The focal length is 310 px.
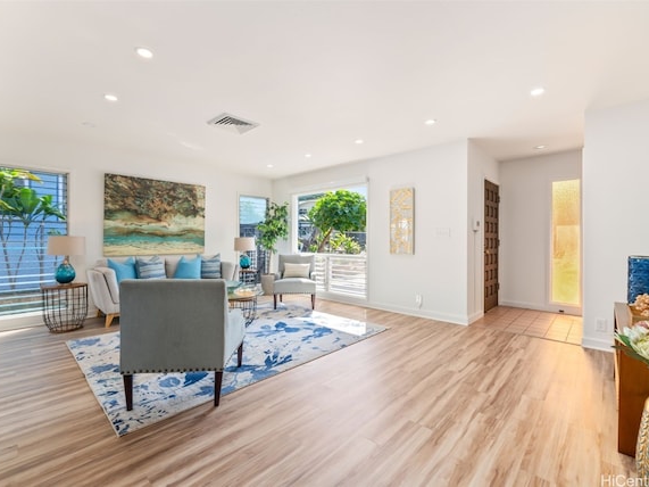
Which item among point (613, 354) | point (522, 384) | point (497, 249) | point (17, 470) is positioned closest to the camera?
point (17, 470)

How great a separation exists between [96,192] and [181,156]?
132 centimetres

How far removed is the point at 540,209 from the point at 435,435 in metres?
4.54

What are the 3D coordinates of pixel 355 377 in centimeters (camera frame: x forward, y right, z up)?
(262, 26, -114)

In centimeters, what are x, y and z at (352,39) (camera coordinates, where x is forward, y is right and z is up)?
(204, 19, 136)

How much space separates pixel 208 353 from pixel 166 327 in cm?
33

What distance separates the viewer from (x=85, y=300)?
437 centimetres

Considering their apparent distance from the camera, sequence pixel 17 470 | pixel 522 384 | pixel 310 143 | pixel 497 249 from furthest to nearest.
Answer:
pixel 497 249 → pixel 310 143 → pixel 522 384 → pixel 17 470

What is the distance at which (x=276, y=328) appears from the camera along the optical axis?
395cm

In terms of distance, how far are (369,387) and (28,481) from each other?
2017mm

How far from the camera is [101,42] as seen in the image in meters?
2.13

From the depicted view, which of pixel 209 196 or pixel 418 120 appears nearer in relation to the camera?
pixel 418 120

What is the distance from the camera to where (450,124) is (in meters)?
3.57

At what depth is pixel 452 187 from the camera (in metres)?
4.26

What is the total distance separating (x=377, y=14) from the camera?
1.81 metres

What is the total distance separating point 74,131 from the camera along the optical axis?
12.9ft

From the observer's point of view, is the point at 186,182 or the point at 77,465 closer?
the point at 77,465

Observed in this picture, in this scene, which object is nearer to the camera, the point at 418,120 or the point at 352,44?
the point at 352,44

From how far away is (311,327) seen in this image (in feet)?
13.2

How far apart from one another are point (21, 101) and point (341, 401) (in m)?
4.05

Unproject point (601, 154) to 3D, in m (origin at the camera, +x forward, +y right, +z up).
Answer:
(3.15, 2.90, 0.93)

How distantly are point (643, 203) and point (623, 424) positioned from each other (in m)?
2.39

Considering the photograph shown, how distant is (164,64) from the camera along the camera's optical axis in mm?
2388
